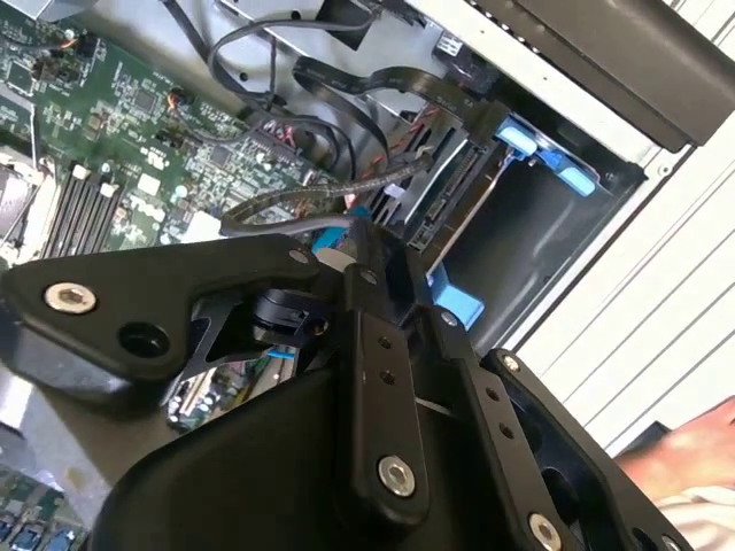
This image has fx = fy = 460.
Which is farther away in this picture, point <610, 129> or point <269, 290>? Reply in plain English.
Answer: I think point <610, 129>.
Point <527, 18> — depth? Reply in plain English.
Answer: Point <527, 18> sits about 15.4 cm away.
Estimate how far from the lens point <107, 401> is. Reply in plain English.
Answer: Approximately 6.5 cm.
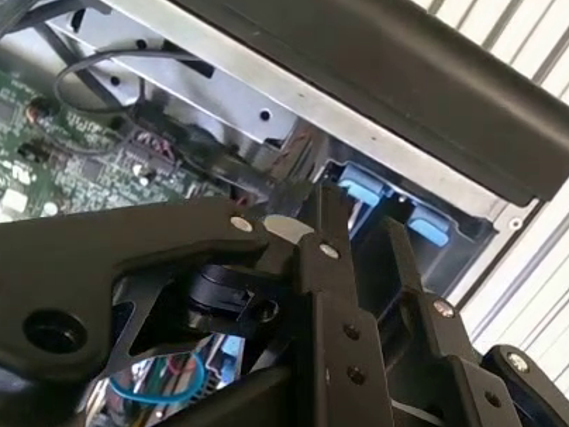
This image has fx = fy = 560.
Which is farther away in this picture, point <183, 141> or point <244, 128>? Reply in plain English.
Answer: I think point <183, 141>.
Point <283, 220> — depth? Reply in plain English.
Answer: Point <283, 220> sits about 13.2 cm away.
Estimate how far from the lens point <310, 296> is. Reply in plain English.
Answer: Approximately 9.8 cm.
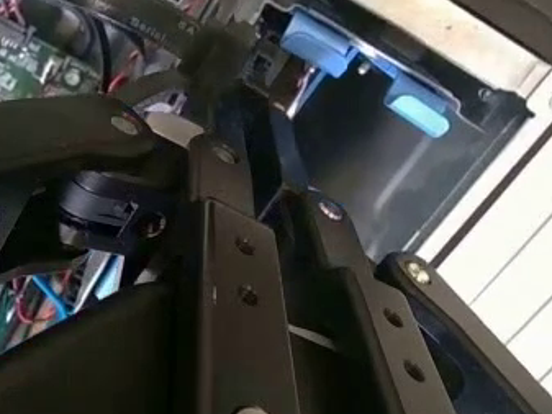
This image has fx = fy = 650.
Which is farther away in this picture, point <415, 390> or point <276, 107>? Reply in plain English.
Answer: I think point <276, 107>.
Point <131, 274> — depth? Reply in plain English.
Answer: Point <131, 274> sits about 11.5 cm away.
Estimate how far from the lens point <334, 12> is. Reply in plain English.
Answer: Approximately 15.6 cm.
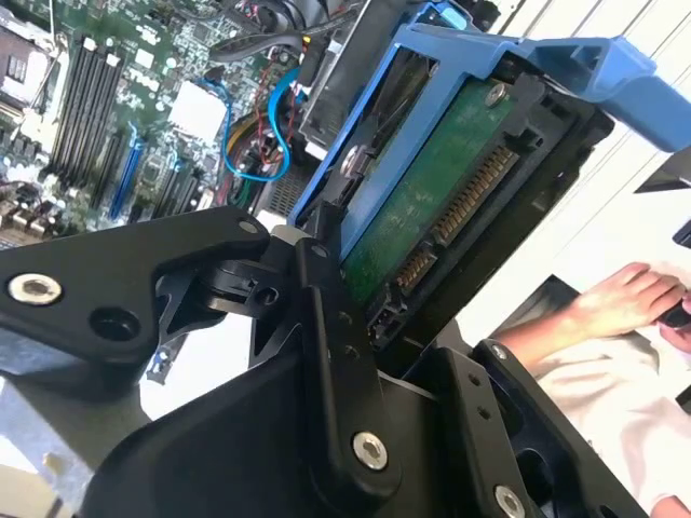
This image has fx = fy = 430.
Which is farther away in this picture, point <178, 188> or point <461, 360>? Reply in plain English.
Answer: I think point <178, 188>.
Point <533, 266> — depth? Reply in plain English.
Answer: Point <533, 266> sits about 52.7 cm away.
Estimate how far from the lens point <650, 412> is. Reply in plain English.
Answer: Approximately 78.4 cm.
